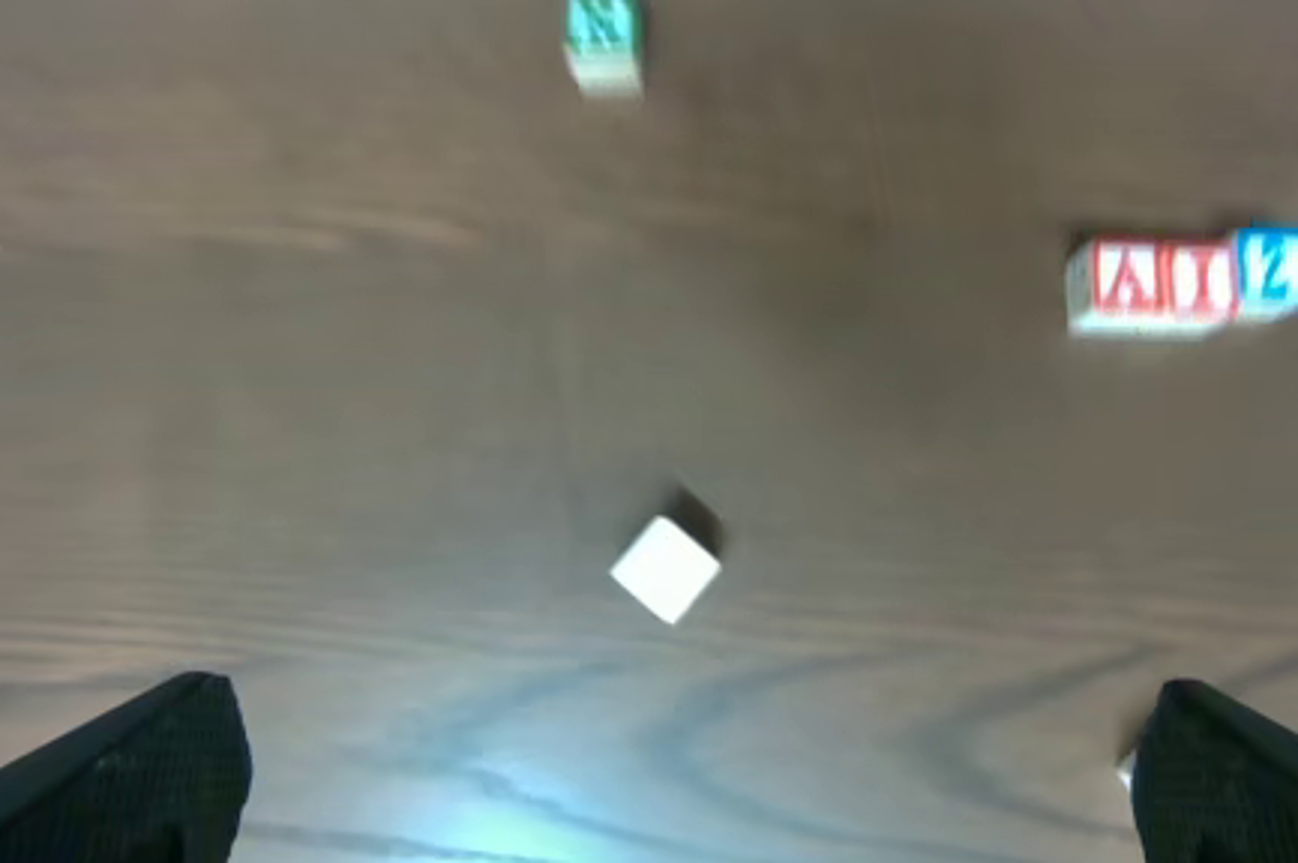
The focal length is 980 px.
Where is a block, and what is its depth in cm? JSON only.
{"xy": [604, 7], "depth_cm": 42.6}
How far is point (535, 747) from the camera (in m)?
0.40
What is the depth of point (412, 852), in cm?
39.0
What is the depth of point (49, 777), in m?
0.07
